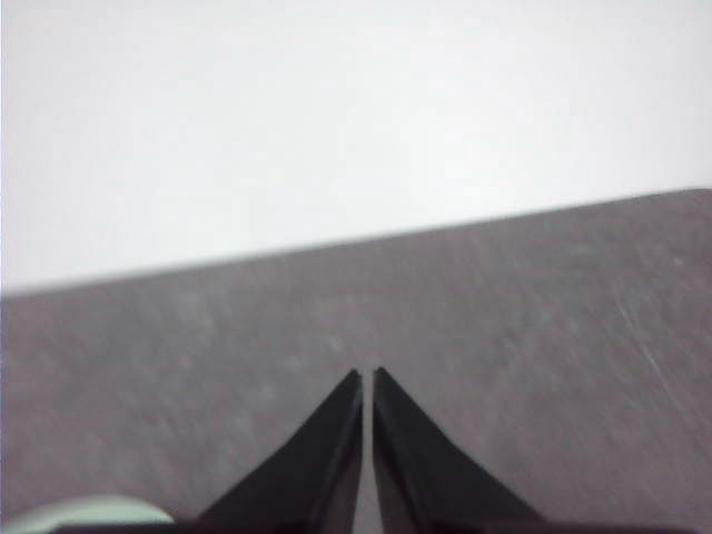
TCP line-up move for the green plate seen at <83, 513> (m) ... 0.183 to the left / 0.196 down
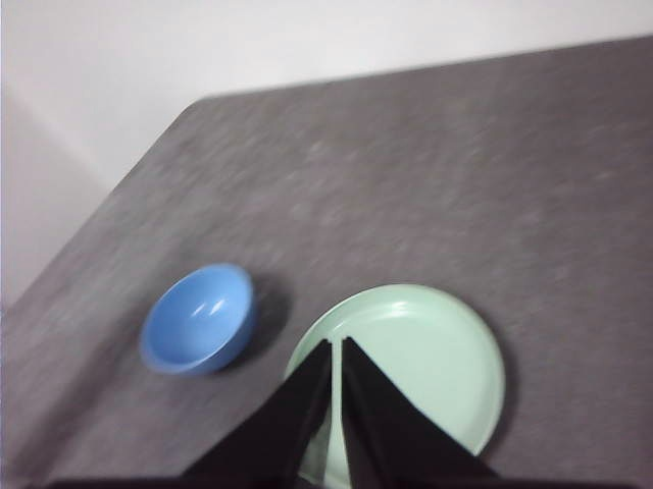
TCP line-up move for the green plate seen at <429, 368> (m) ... 0.086 to the right / 0.188 down
